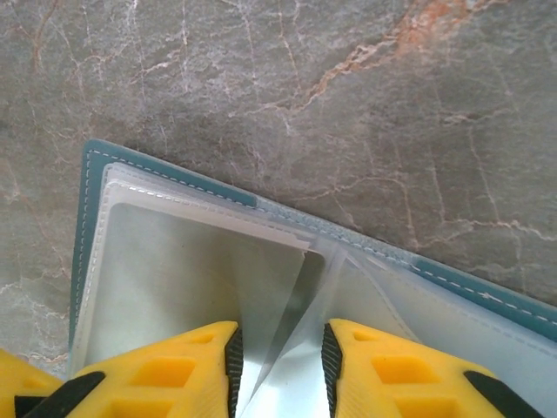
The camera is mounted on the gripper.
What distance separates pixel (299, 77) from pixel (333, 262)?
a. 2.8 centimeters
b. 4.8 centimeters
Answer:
b
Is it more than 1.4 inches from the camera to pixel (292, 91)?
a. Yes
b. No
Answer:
a
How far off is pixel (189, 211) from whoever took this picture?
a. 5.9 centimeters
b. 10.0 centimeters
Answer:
b
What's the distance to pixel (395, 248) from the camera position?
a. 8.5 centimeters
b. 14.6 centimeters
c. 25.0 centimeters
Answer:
a
